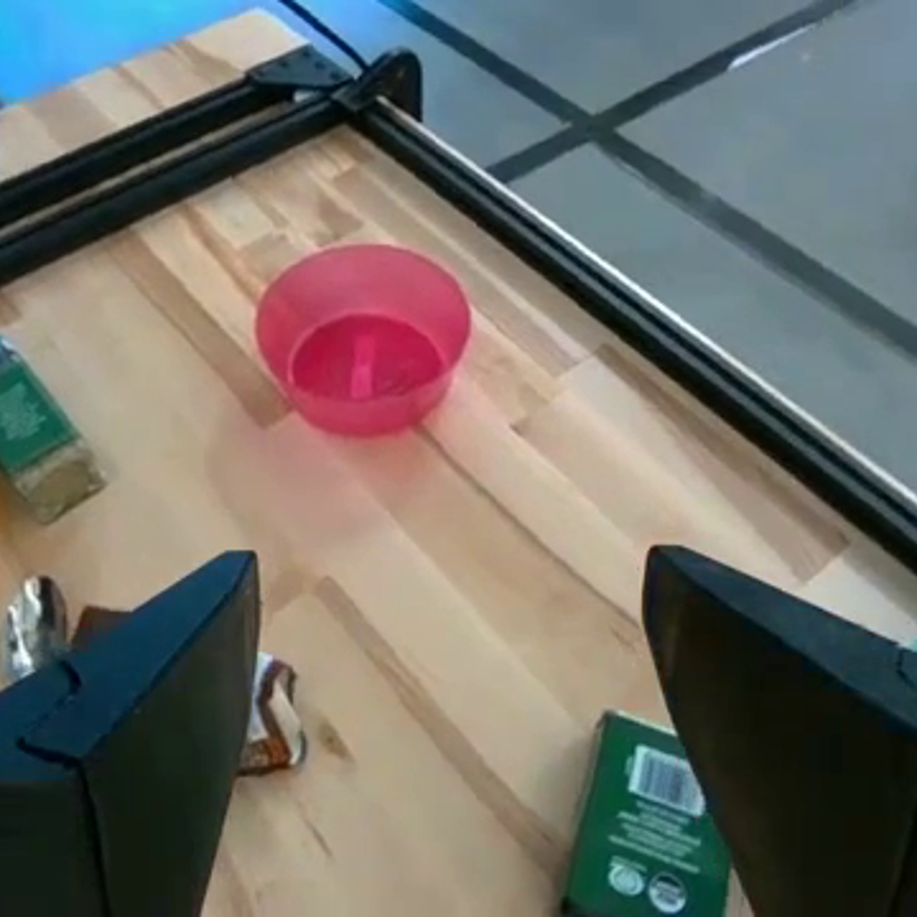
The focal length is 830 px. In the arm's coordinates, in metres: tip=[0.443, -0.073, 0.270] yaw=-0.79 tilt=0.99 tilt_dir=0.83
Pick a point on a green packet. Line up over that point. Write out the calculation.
Green packet: pixel (638, 816)
Where the gripper would land: (471, 904)
Gap right in the image ≈ 0.066 m
Gap up in the image ≈ 0.026 m
Image right, in the arm's axes = (cos(yaw), sin(yaw)) = (cos(-0.79), sin(-0.79)) = (0.704, -0.710)
Image up, in the arm's axes = (-sin(yaw), cos(yaw)) = (0.710, 0.704)
Move = gap right · image right + gap up · image up = 0.066 · (0.704, -0.710) + 0.026 · (0.710, 0.704) = (0.065, -0.029) m
Goal = tip + move = (0.443, -0.073) + (0.065, -0.029) = (0.508, -0.102) m
Length of the move = √(0.065² + (-0.029)²) = 0.071 m
Already lined up (within 0.02 m)? 0.071 ≥ 0.02, so no
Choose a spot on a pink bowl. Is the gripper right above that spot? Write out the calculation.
Pink bowl: pixel (362, 337)
Where the gripper would land: (471, 904)
Gap right in the image ≈ -0.048 m
Gap up in the image ≈ 0.302 m
Image right, in the arm's axes = (cos(yaw), sin(yaw)) = (cos(-0.79), sin(-0.79)) = (0.704, -0.710)
Image up, in the arm's axes = (-sin(yaw), cos(yaw)) = (0.710, 0.704)
Move = gap right · image right + gap up · image up = -0.048 · (0.704, -0.710) + 0.302 · (0.710, 0.704) = (0.181, 0.247) m
Goal = tip + move = (0.443, -0.073) + (0.181, 0.247) = (0.624, 0.174) m
Length of the move = √(0.181² + 0.247²) = 0.306 m
Lined up (within 0.02 m)? 0.306 ≥ 0.02, so no
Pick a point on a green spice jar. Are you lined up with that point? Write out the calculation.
Green spice jar: pixel (19, 426)
Where the gripper would land: (471, 904)
Gap right in the image ≈ -0.217 m
Gap up in the image ≈ 0.209 m
Image right, in the arm's axes = (cos(yaw), sin(yaw)) = (cos(-0.79), sin(-0.79)) = (0.704, -0.710)
Image up, in the arm's axes = (-sin(yaw), cos(yaw)) = (0.710, 0.704)
Move = gap right · image right + gap up · image up = -0.217 · (0.704, -0.710) + 0.209 · (0.710, 0.704) = (-0.004, 0.301) m
Goal = tip + move = (0.443, -0.073) + (-0.004, 0.301) = (0.439, 0.228) m
Length of the move = √((-0.004)² + 0.301²) = 0.301 m
Lined up (within 0.02 m)? 0.301 ≥ 0.02, so no
